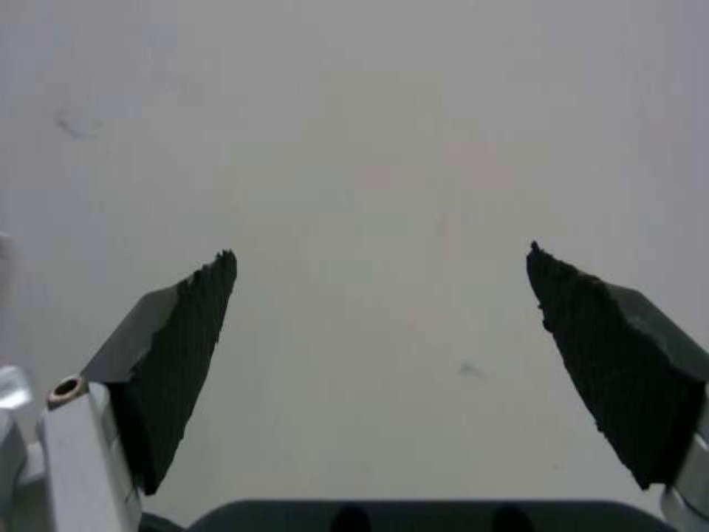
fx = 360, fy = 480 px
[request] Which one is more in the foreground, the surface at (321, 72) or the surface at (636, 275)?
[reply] the surface at (636, 275)
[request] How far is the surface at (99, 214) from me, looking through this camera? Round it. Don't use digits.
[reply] seventy-three centimetres
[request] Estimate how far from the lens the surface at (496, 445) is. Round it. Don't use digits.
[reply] thirty-seven centimetres
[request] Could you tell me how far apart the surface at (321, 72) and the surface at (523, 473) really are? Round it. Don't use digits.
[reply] forty-six centimetres
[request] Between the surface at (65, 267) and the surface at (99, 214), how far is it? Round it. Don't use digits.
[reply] thirteen centimetres
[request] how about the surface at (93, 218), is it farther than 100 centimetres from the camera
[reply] no
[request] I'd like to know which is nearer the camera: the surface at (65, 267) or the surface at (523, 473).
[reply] the surface at (523, 473)
